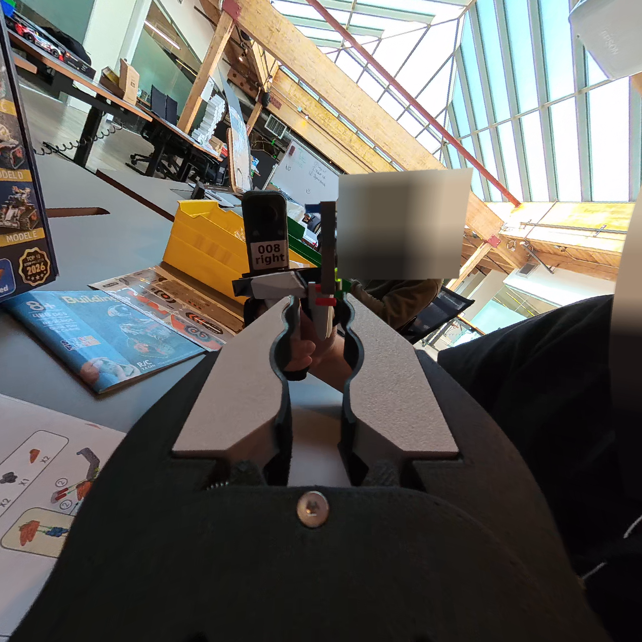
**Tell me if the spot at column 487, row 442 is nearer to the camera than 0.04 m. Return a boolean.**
False

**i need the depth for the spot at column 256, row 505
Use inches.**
Approximately 2.0 in.

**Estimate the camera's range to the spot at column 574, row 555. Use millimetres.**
Approximately 238 mm.

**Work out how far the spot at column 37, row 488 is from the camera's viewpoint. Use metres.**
Approximately 0.148 m.

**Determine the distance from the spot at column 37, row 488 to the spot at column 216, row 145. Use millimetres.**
Approximately 6054 mm.

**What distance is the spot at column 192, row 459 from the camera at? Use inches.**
Approximately 2.5 in.

